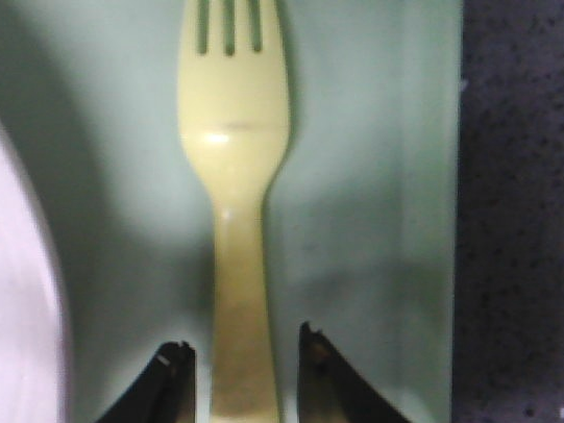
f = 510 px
Estimate how far from the lens the fork is. Answer in millimetres. Answer in a sentence. Answer: The camera sees the fork at a depth of 117 millimetres.
If the end effector should aim straight at the fork, what in-plane move is needed, in millimetres? Answer in a sentence. Answer: The end effector points straight at the fork after shifting 4 millimetres left and 64 millimetres up.
